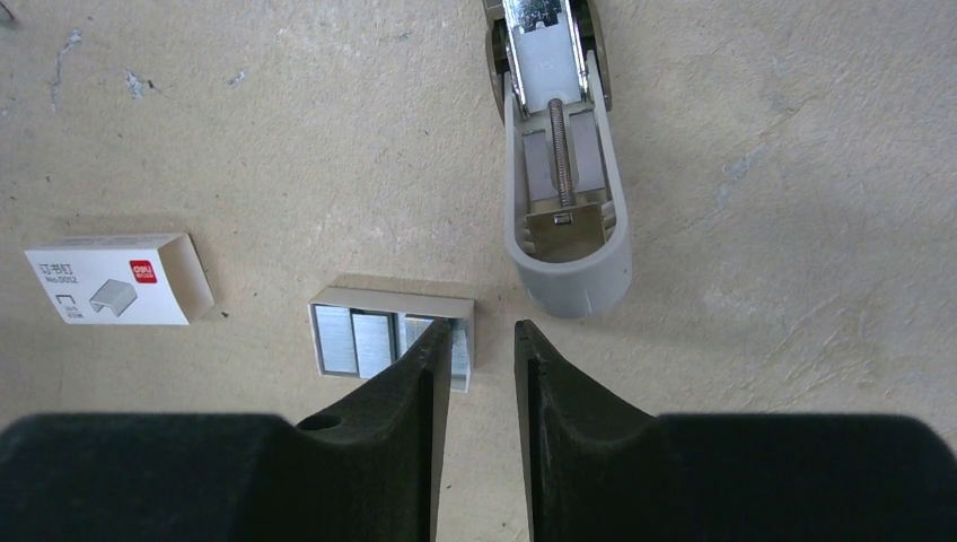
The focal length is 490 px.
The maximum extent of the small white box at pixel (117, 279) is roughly 6 centimetres.
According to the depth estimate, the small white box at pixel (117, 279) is 17 centimetres from the camera.
